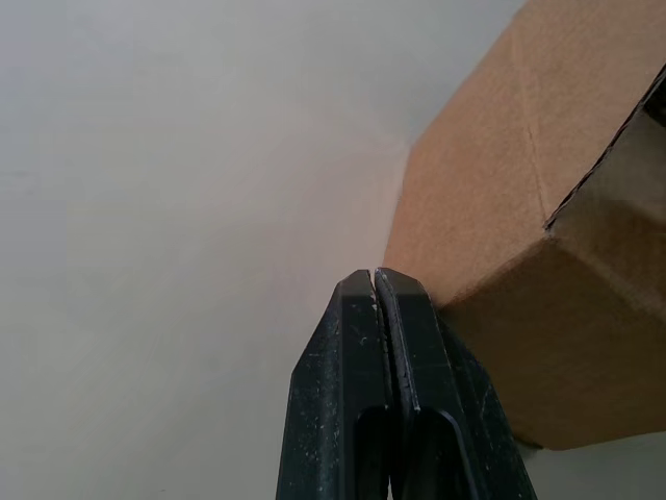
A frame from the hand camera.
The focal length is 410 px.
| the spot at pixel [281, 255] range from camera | 4 in |
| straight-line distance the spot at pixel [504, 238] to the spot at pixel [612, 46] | 2 in |
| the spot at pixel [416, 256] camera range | 4 in |
